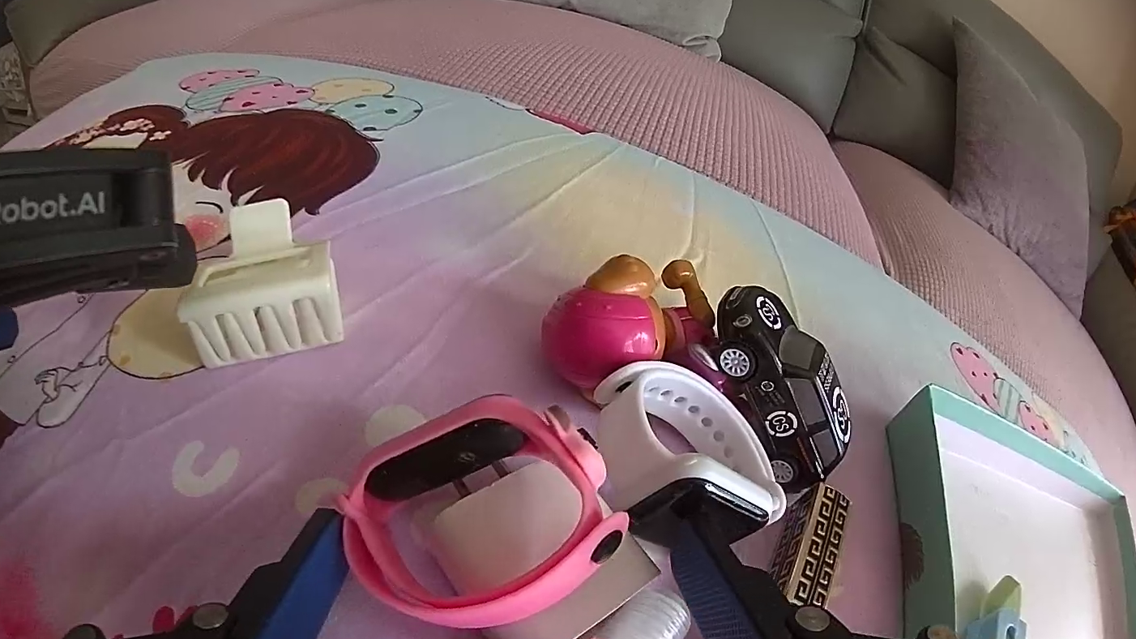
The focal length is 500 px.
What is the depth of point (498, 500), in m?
0.112
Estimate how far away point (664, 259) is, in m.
0.215
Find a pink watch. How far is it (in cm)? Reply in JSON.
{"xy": [494, 428], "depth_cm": 10.6}
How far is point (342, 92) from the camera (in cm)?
28.5
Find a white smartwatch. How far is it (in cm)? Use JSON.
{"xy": [642, 450], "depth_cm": 11.8}
